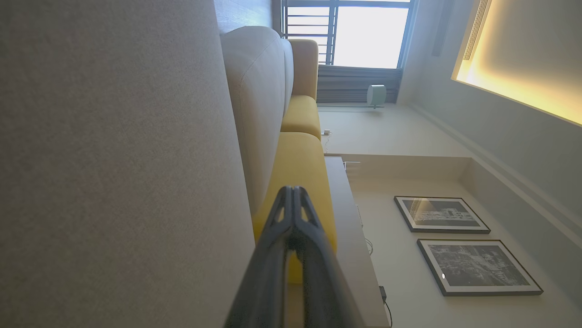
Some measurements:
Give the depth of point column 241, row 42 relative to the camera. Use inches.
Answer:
It's 34.7 inches away.
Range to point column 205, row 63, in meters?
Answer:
0.290 meters, roughly.
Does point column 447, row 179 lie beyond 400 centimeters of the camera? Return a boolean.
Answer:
false
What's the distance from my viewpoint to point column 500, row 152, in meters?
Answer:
I'd estimate 2.064 meters.
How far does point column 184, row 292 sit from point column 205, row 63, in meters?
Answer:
Straight line: 0.282 meters.
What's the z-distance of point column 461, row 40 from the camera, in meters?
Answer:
I'd say 2.669 meters.
